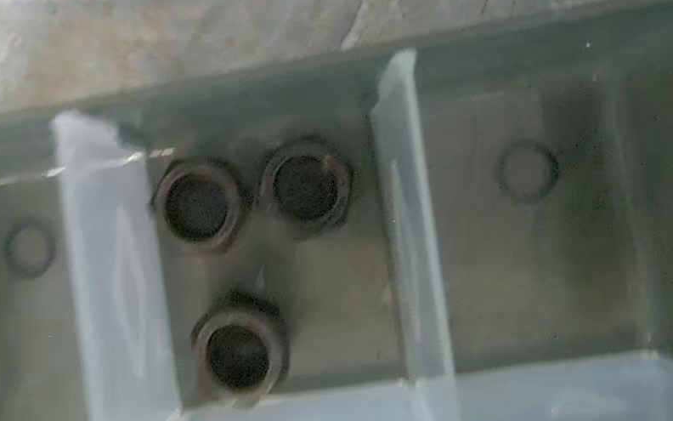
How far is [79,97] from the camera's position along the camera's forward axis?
0.155 meters

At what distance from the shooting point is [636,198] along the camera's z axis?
0.546 feet

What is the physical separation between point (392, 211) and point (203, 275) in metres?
0.053

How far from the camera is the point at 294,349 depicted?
160 mm

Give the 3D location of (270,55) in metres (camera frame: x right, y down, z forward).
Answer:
(-0.020, -0.041, 0.160)

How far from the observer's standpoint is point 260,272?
0.158 m

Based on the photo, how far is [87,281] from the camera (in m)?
0.109

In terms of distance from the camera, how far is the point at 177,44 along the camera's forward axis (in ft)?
0.517

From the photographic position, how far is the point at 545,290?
0.545 ft

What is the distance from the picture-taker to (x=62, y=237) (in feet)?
0.504

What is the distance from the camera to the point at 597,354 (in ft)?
0.549

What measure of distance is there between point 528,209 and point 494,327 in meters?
0.030

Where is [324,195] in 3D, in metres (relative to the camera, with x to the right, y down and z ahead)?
(-0.005, -0.004, 0.152)

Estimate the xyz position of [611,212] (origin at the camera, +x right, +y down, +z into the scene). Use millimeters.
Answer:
(68, 0, 167)

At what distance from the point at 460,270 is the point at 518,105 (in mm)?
43

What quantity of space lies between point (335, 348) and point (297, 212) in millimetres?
37

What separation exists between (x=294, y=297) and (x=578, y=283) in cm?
7.3
